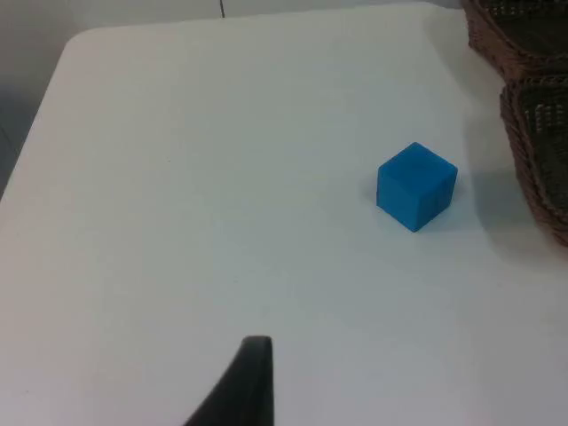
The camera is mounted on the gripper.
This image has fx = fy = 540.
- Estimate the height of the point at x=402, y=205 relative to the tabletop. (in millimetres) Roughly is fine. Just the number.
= 26
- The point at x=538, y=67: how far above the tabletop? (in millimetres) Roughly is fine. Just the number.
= 69
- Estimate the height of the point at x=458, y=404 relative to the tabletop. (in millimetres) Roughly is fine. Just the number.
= 0
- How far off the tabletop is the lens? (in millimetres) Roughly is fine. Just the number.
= 397
